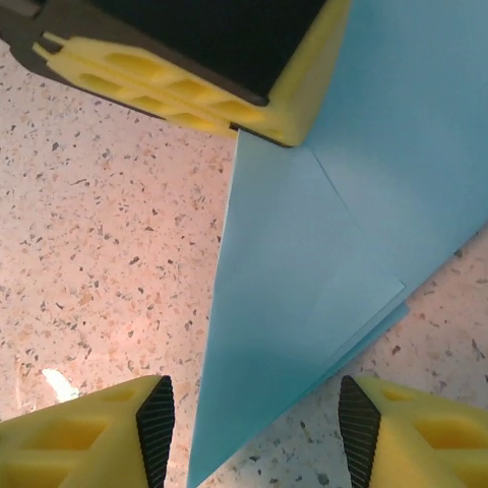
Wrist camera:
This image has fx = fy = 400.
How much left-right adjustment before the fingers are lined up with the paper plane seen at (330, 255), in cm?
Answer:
right 2.6
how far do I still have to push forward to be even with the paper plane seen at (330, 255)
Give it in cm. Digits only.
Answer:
5.2
